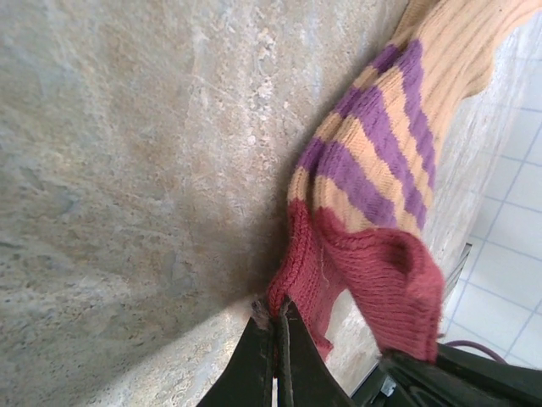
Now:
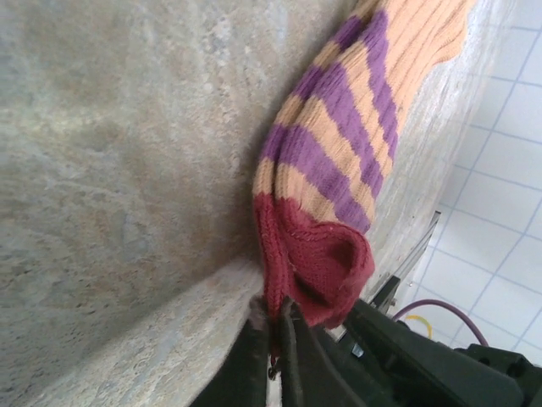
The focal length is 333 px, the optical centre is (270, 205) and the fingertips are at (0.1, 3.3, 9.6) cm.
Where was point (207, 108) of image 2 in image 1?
[250, 158]
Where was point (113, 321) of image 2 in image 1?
[158, 353]
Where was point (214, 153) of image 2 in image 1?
[254, 197]
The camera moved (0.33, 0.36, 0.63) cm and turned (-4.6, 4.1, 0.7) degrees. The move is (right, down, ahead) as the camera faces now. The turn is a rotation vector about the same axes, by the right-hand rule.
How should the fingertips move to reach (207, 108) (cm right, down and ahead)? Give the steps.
In image 1: (250, 158)
Lens distortion: small
Without the rotation = (250, 158) rotated by (4.6, -4.1, -0.7) degrees = (225, 130)
Parallax in y = 130 - 108 = 22 px
Pixels from centre = 130 - 205 = -75 px
Depth = (focal length · move down - pixels from centre · move ahead) / parallax = (333 · 0.36 - (-75) · 0.63) / 22 = (119.88 - (-47.25)) / 22 = 167.13 / 22 = 7.6 cm
Right of the camera = (x - centre x) · depth / focal length = (207 - 270) · 7.6 / 333 = -1.4 cm
Down from the camera = (y - centre y) · depth / focal length = (108 - 205) · 7.6 / 333 = -2.2 cm
From the fingertips = (right, down, depth) - fingertips = (-1.4, -2.2, 7.6) - (0.1, 3.3, 9.6) = (-1.5, -5.5, -2.0) cm
Between the fingers? no
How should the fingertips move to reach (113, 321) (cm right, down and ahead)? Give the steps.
In image 1: (158, 353)
Lens distortion: small
Without the rotation = (158, 353) rotated by (4.6, -4.1, -0.7) degrees = (137, 327)
Parallax in x = 137 - 113 = 24 px
Pixels from centre = 137 - 270 = -133 px
Depth = (focal length · move right - pixels from centre · move ahead) / parallax = (333 · 0.33 - (-133) · 0.63) / 24 = (109.89 - (-83.79)) / 24 = 193.68 / 24 = 8.1 cm
Right of the camera = (x - centre x) · depth / focal length = (113 - 270) · 8.1 / 333 = -3.8 cm
Down from the camera = (y - centre y) · depth / focal length = (321 - 205) · 8.1 / 333 = 2.8 cm
From the fingertips = (right, down, depth) - fingertips = (-3.8, 2.8, 8.1) - (0.1, 3.3, 9.6) = (-3.9, -0.5, -1.5) cm
Between the fingers? maybe
